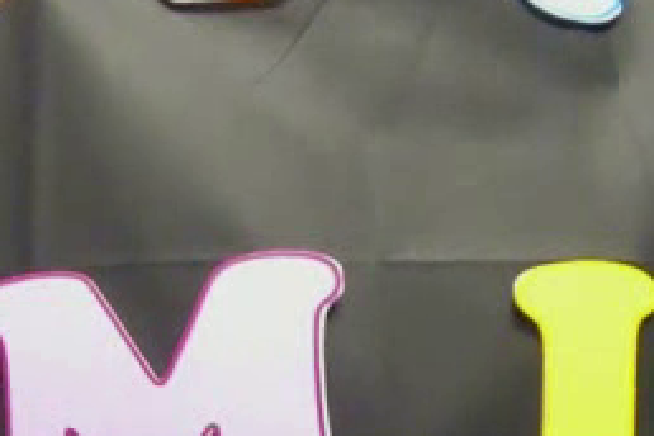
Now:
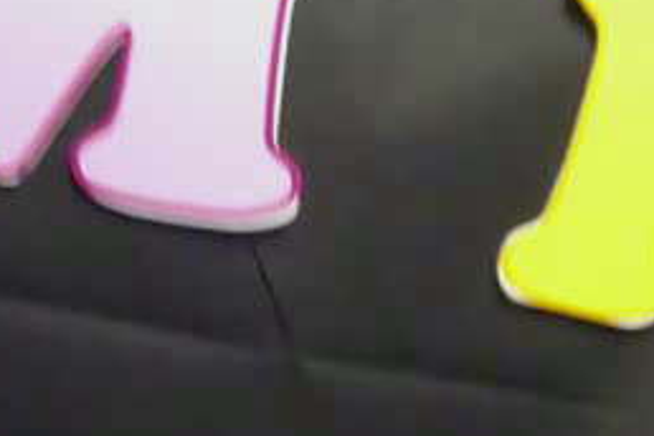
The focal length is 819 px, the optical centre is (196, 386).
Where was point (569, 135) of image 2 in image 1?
[541, 417]
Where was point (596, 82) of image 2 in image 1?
[551, 370]
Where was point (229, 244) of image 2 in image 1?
out of view
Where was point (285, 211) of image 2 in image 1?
out of view
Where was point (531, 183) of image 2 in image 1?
out of view
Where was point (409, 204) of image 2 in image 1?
out of view
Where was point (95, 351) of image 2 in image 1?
out of view
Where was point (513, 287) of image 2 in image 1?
out of view
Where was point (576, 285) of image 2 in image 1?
out of view
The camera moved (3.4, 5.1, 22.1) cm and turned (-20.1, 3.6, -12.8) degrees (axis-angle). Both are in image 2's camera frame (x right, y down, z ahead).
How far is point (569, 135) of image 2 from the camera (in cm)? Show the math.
Match in image 1: (541, 417)
Lens distortion: too large to triangulate
Depth by eye: about 52.5 cm
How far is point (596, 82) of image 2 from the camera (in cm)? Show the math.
Match in image 1: (551, 370)
Lens distortion: too large to triangulate
Depth by eye: about 51.0 cm
